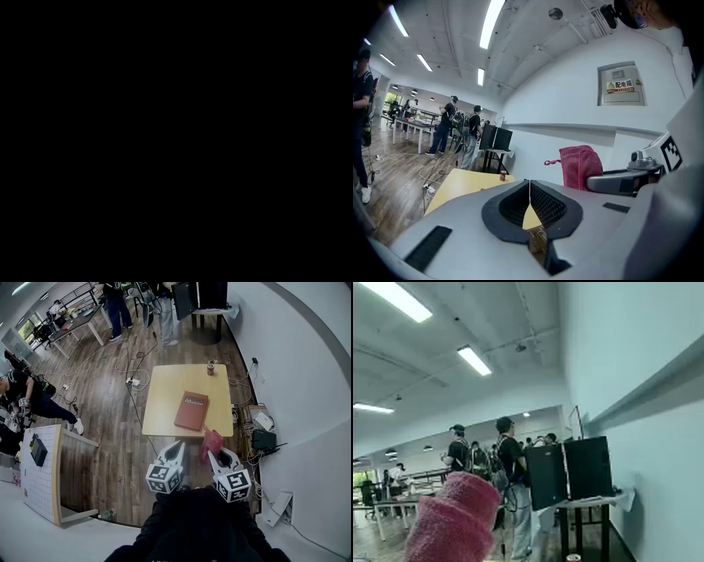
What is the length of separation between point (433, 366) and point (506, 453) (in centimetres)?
327.8

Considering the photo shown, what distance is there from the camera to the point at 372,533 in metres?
2.90

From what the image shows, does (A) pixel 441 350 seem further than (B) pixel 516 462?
Yes

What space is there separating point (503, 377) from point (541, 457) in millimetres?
3993

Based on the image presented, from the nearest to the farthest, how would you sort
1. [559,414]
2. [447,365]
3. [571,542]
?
[571,542] < [447,365] < [559,414]

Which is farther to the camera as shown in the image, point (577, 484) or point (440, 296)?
point (440, 296)

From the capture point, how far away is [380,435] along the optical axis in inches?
180.02

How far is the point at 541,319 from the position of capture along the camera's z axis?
349.2 centimetres

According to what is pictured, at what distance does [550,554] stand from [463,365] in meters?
4.08

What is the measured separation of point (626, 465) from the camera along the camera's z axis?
2.25 meters

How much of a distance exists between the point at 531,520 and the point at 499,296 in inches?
115.97

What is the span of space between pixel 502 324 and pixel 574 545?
3478mm

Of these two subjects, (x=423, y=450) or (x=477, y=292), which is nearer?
(x=477, y=292)

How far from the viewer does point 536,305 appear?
3.12m

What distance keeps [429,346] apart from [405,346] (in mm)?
449

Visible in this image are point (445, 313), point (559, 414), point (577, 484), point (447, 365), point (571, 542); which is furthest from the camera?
point (559, 414)

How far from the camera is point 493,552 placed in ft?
7.36

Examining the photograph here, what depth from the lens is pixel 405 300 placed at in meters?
1.73

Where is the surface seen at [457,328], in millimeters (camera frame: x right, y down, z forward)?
(-1053, -1621, 3343)

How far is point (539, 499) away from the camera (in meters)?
1.53

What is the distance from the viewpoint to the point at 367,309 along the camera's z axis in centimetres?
213.3

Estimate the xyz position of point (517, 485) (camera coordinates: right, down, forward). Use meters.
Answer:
(-0.081, 0.600, 1.951)

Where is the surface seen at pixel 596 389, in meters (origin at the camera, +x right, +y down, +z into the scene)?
(0.777, -0.378, 2.565)
